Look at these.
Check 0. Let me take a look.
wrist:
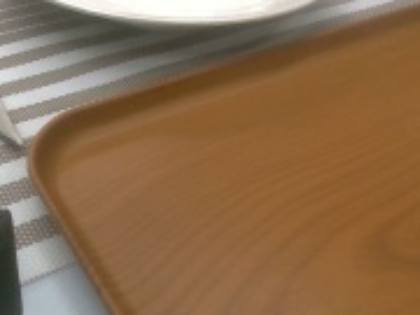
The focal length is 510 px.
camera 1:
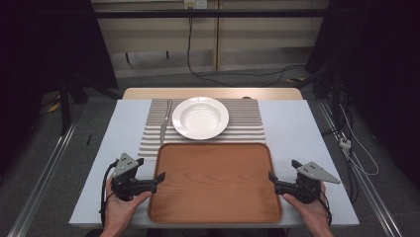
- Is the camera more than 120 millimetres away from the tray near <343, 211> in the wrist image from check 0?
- yep
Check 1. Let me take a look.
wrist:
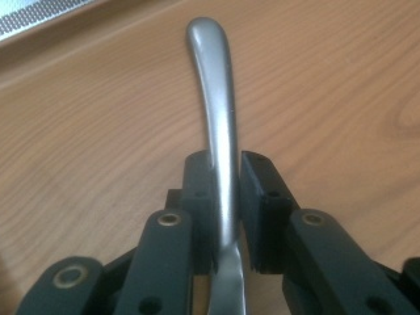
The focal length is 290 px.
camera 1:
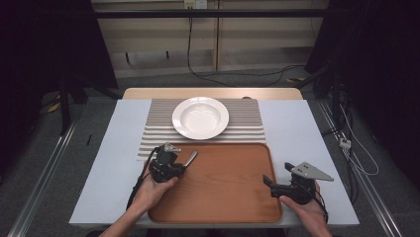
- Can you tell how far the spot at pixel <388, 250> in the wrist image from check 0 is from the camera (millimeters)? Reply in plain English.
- That's 192 millimetres.
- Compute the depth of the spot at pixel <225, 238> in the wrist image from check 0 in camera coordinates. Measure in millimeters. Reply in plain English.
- Somewhere near 188 millimetres.
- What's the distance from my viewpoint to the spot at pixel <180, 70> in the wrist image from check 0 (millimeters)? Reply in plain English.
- The depth is 269 millimetres.
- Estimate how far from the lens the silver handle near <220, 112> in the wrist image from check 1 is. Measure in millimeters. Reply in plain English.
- Close to 107 millimetres.
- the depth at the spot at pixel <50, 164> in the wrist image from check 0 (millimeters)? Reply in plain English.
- The spot at pixel <50, 164> in the wrist image from check 0 sits about 202 millimetres away.
